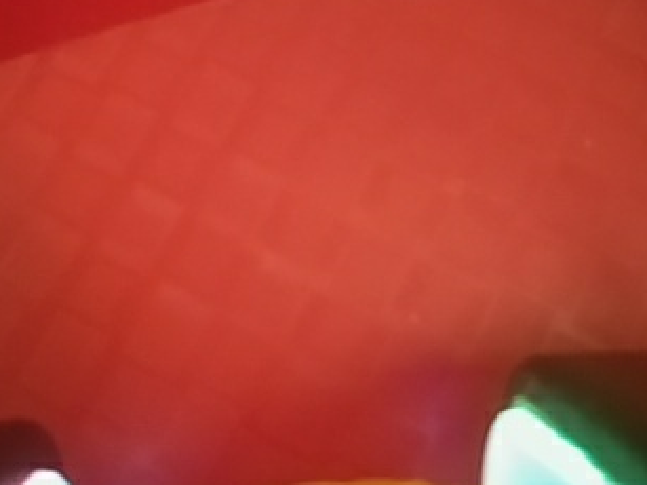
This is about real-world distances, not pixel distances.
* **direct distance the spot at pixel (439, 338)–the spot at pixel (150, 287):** 31 millimetres.
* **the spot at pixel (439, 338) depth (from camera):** 74 millimetres.
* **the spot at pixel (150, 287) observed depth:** 73 millimetres.
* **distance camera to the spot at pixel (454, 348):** 74 millimetres.
